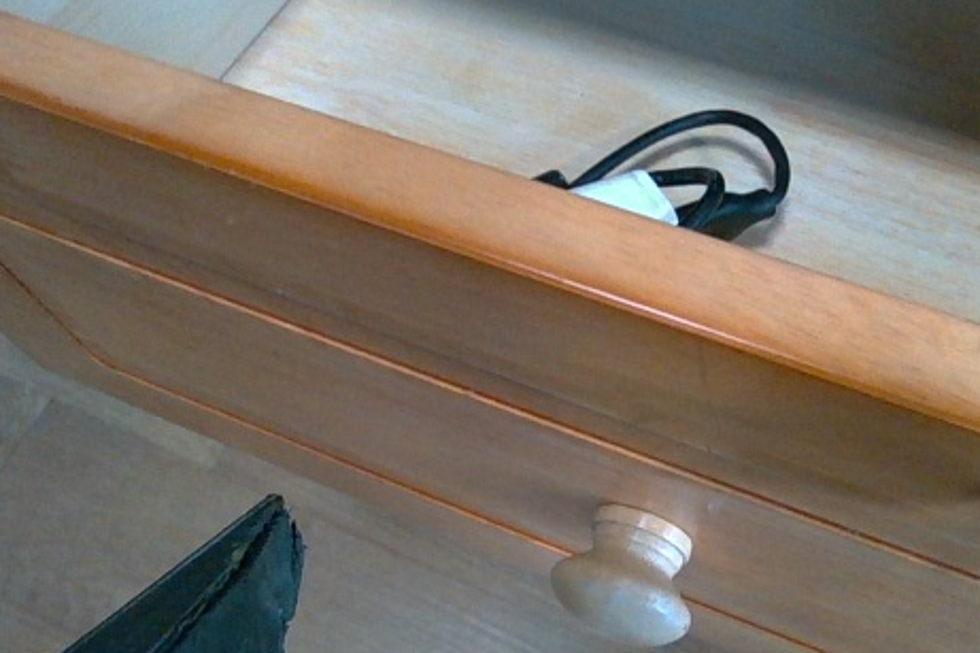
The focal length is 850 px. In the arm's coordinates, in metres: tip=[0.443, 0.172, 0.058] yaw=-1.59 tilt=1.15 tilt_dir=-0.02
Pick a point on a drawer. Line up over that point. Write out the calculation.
Drawer: pixel (226, 118)
Going straight down, the gripper lands at: (604, 631)
Offset right in the image ~ -0.053 m
Offset up in the image ~ 0.048 m
Image right, in the arm's axes = (cos(yaw), sin(yaw)) = (cos(-1.59), sin(-1.59)) = (-0.019, -1.000)
Image up, in the arm's axes = (-sin(yaw), cos(yaw)) = (1.000, -0.019)
Move = offset right * image right + offset up * image up = -0.053 * (-0.019, -1.000) + 0.048 * (1.000, -0.019) = (0.049, 0.052) m
New position = tip + move = (0.443, 0.172) + (0.049, 0.052) = (0.492, 0.224) m
Distance to move = sqrt(0.049**2 + 0.052**2) = 0.071 m
Lined up already (within 0.02 m)? 0.071 >= 0.02, so no
